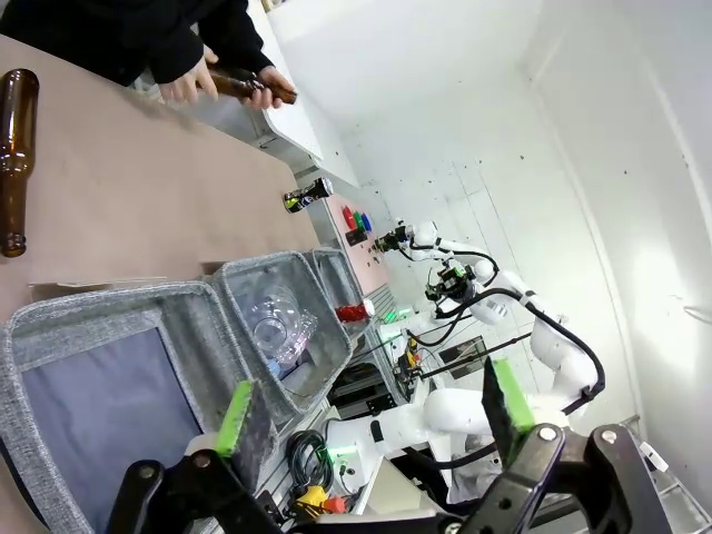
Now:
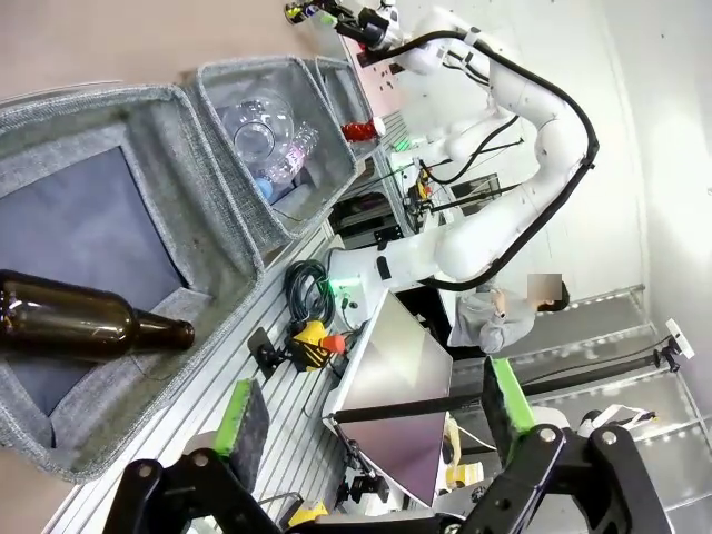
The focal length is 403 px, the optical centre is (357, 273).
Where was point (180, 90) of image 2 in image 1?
[210, 287]
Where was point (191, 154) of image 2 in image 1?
[219, 341]
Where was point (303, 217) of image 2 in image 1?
[307, 394]
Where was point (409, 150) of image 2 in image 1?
[397, 322]
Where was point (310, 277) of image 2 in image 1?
[310, 446]
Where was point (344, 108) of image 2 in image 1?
[336, 290]
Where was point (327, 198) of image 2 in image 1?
[328, 377]
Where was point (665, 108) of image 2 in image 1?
[637, 242]
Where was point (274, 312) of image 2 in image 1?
[277, 477]
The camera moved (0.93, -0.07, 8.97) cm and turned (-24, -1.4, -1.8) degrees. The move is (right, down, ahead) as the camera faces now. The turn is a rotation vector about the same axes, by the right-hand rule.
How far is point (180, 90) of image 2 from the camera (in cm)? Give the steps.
Match in image 1: (210, 287)
Lens distortion: too large to triangulate
Depth ≈ 32.8 cm
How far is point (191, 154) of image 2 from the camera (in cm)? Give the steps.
Match in image 1: (219, 341)
Lens distortion: too large to triangulate
Depth ≈ 35.4 cm
